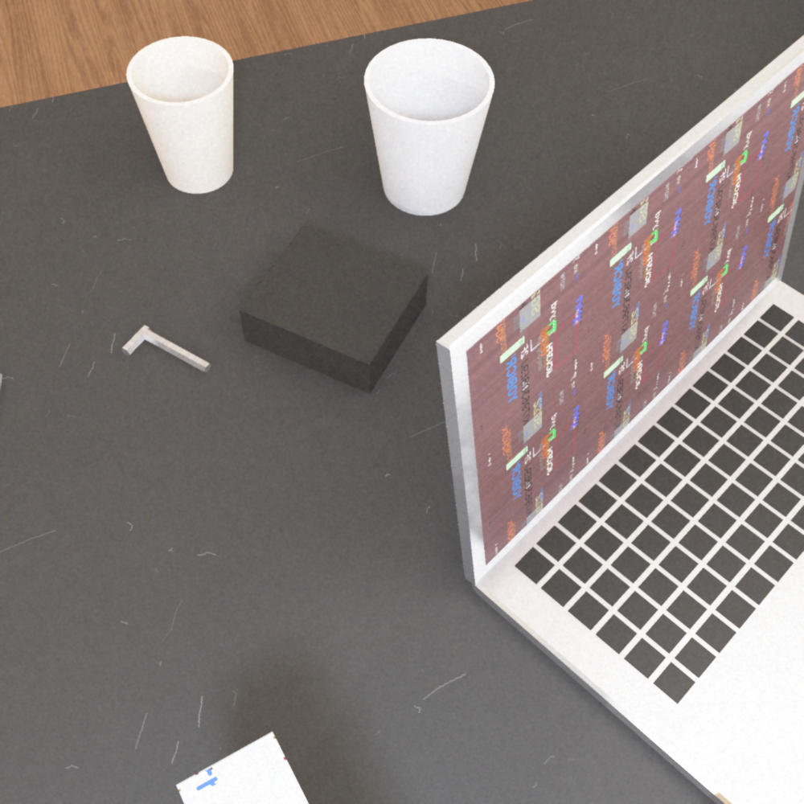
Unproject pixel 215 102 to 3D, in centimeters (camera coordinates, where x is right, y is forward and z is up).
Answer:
(-12.2, 67.9, 19.7)

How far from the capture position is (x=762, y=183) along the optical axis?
0.587 metres

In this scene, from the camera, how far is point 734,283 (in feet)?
2.076

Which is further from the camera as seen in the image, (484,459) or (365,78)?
(365,78)

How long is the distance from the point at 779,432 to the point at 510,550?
0.610 feet

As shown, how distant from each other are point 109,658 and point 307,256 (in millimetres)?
276

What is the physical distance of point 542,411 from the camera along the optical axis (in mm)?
521

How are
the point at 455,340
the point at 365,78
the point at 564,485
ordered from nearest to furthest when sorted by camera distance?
1. the point at 455,340
2. the point at 564,485
3. the point at 365,78

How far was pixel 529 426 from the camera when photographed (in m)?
0.519

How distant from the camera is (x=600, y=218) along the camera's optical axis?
18.50 inches

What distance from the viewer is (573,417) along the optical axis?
0.554 metres

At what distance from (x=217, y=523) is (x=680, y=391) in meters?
0.294

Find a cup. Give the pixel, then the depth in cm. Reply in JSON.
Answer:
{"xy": [192, 125], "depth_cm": 68.4}

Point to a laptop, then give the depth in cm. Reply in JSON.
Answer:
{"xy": [657, 448], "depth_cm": 61.9}

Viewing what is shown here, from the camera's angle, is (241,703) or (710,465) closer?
(241,703)

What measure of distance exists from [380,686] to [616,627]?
13.0 cm

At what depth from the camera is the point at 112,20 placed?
2.085 metres

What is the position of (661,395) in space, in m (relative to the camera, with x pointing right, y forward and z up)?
(0.160, 0.637, 0.004)

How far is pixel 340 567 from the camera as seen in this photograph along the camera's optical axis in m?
0.586
